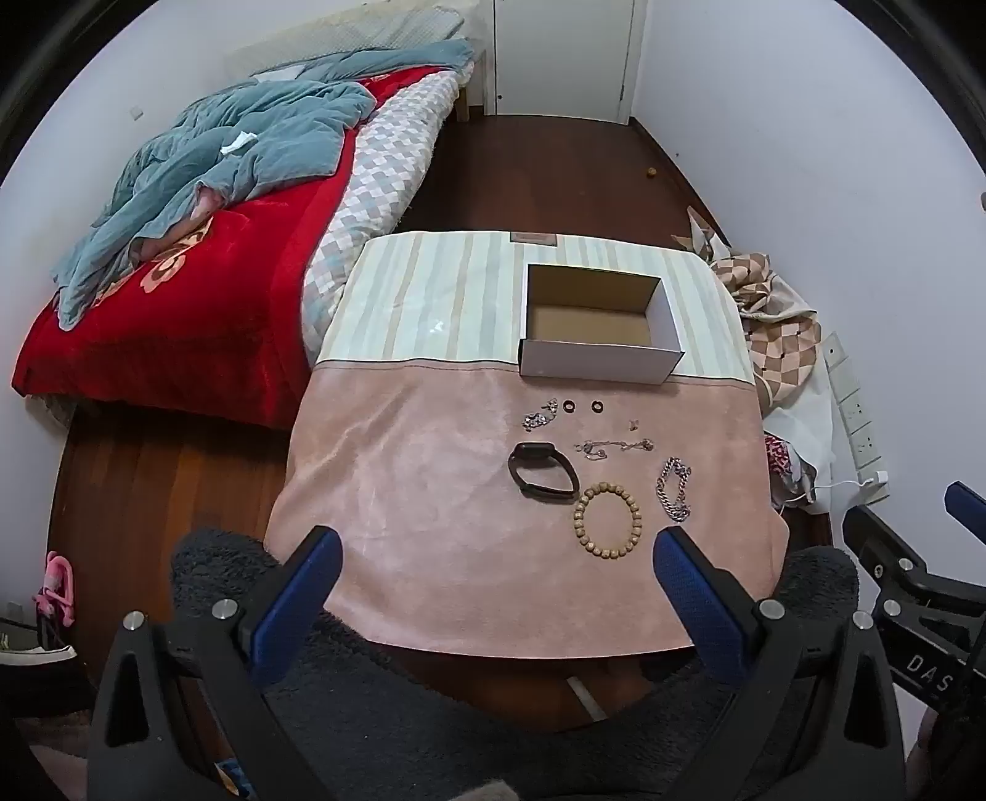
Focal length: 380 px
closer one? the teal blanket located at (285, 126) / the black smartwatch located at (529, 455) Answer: black smartwatch
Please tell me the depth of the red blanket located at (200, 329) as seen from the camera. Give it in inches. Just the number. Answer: 18.5
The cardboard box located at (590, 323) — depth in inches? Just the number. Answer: 18.3
